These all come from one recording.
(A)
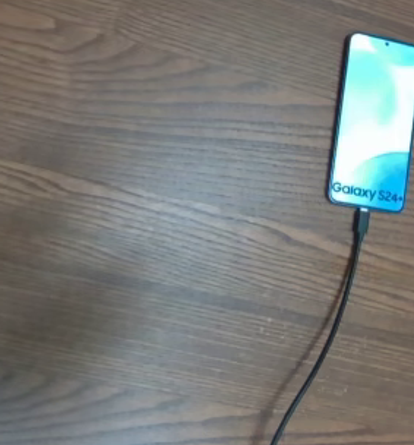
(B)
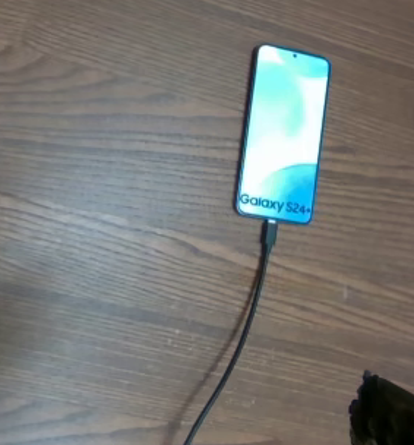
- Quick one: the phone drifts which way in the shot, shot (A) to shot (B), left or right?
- Left
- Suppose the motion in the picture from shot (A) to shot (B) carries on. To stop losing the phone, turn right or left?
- Left
